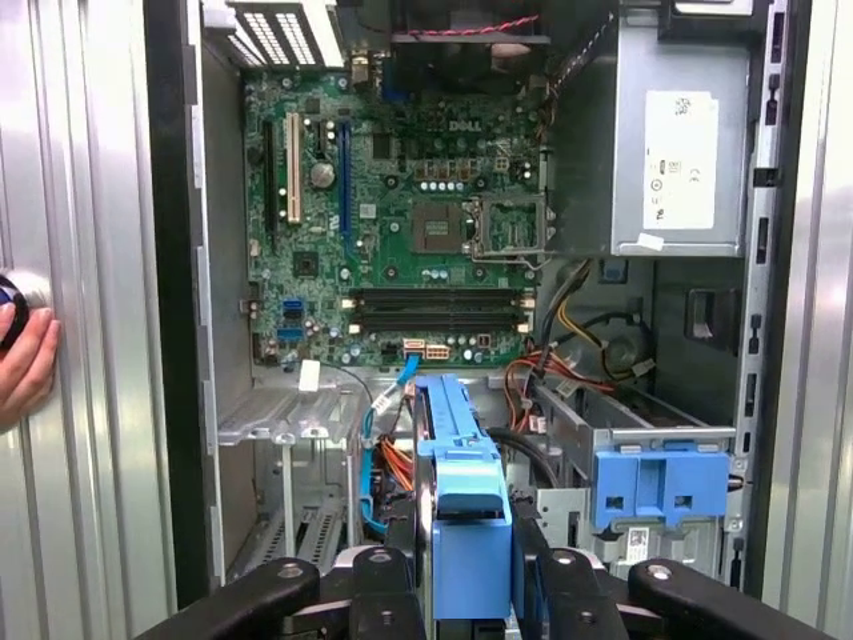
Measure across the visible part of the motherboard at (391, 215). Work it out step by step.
True span ≈ 24.4 cm
Edge pixels: (248, 215), (547, 215)
Span in the image = 547 - 248 = 299 px
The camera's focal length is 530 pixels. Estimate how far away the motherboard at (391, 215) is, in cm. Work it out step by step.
Distance from the camera = focal length × true span / span in the image = 530 × 24.4 / 299 = 43.3 cm
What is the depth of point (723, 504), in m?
0.318
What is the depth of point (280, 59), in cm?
40.3
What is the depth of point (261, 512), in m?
0.468
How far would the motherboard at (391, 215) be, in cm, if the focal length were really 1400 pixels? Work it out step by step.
Distance from the camera = focal length × true span / span in the image = 1400 × 24.4 / 299 = 114.2 cm
